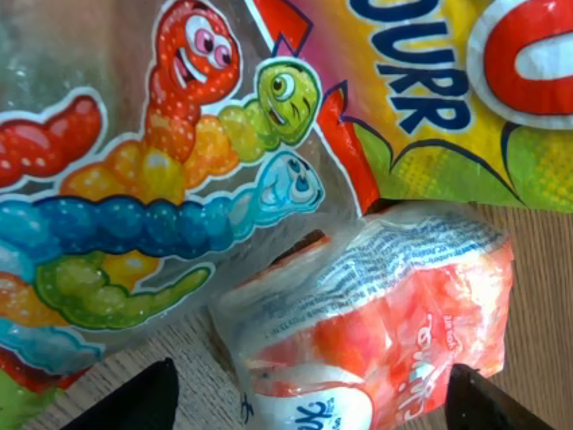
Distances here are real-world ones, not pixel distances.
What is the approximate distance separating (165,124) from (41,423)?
8.2 cm

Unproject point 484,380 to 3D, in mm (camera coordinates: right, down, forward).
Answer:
(37, 31, 78)

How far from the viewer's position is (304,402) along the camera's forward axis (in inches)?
3.29

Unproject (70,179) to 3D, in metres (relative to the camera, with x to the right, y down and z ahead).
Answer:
(-0.026, -0.004, 0.055)

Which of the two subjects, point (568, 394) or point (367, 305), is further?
point (568, 394)

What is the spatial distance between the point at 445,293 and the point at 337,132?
1.70 inches

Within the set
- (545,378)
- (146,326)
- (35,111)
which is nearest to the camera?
(35,111)

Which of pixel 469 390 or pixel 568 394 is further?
pixel 568 394

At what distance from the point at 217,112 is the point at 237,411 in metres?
0.090

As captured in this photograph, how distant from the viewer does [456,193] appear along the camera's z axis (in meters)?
0.089

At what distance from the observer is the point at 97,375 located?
0.103 meters

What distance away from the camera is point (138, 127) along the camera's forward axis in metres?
0.059

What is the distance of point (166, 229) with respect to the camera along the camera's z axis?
6.4cm

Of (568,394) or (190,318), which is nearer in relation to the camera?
(190,318)

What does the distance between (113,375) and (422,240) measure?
7.9 cm

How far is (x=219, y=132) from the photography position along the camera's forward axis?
69 mm

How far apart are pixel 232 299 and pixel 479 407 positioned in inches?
2.01

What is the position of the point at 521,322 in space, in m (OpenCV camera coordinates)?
(0.092, 0.042, 0.164)

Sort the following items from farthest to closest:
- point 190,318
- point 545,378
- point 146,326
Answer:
point 545,378
point 190,318
point 146,326

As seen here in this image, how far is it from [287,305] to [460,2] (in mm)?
60

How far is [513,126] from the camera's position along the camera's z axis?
71mm

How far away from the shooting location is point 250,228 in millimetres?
76

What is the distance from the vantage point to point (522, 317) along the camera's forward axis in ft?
0.536
